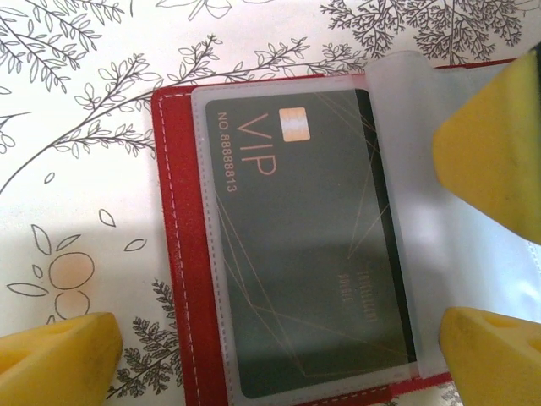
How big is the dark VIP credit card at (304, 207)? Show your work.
True size: about 8.6 cm
Opposite edges: (289, 95), (328, 381)
Size in the image = sqrt((328 - 289)^2 + (381 - 95)^2) = 289 px
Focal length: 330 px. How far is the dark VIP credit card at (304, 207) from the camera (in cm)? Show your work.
Depth = focal length * true size / size in the image = 330 * 8.6 / 289 = 9.8 cm
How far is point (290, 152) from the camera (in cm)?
10.2
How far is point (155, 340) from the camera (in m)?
0.096
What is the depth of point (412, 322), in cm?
9.6
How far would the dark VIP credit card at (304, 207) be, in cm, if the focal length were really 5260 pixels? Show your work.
Depth = focal length * true size / size in the image = 5260 * 8.6 / 289 = 156.5 cm
